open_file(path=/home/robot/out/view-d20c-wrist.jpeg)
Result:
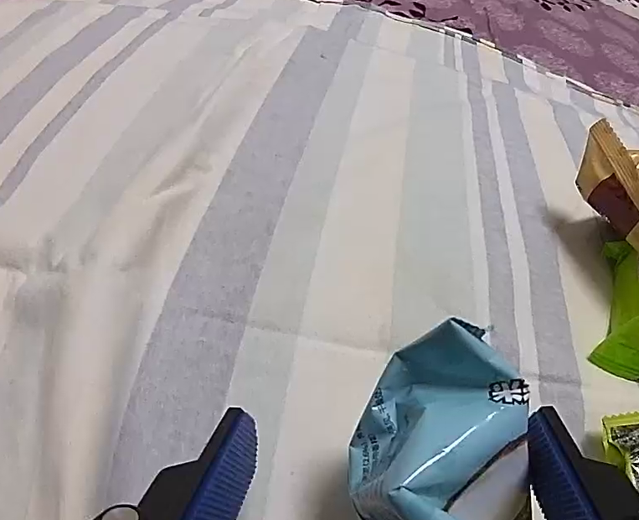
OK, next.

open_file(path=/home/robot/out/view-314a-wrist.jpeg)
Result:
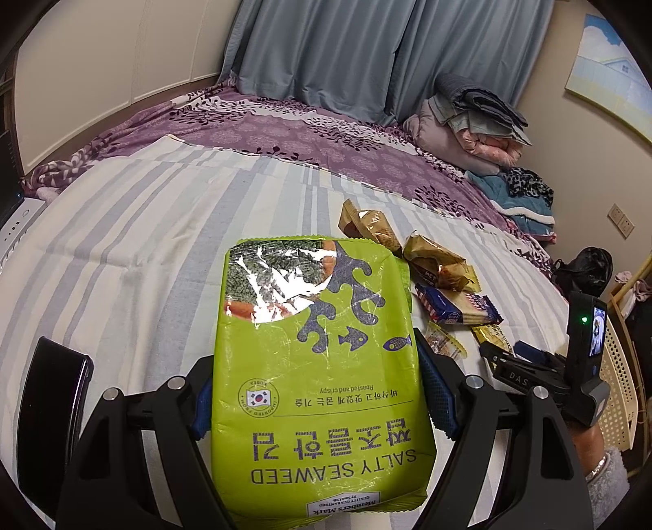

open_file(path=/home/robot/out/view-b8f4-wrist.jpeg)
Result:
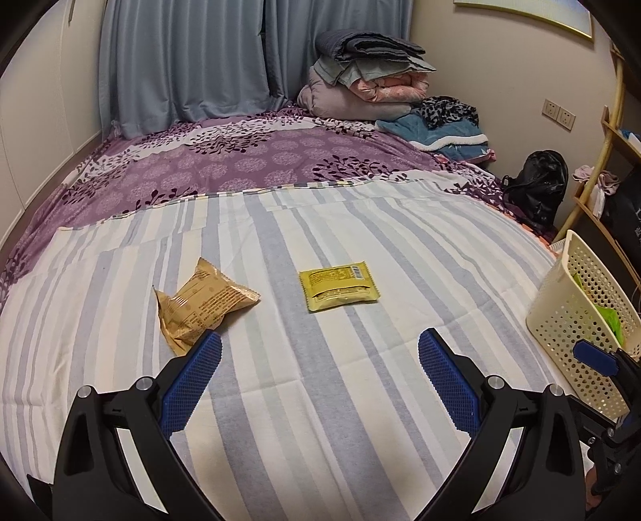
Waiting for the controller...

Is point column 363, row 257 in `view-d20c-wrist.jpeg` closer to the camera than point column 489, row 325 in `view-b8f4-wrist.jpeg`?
Yes
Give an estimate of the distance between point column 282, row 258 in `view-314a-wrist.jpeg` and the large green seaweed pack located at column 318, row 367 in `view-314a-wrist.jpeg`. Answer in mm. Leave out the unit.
48
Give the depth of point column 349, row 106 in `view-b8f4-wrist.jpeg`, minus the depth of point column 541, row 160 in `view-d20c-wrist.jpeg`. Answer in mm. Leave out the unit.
778
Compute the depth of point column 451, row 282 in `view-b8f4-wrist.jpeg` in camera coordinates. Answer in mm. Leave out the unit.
289
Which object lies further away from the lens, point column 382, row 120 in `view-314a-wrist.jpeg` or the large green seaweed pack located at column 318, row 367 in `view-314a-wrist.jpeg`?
point column 382, row 120 in `view-314a-wrist.jpeg`
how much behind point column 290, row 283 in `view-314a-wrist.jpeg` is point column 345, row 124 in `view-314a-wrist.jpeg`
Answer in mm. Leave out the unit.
970
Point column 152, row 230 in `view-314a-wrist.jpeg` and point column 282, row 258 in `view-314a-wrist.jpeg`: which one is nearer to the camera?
point column 282, row 258 in `view-314a-wrist.jpeg`
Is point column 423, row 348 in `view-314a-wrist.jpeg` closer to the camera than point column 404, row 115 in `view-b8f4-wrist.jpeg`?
Yes
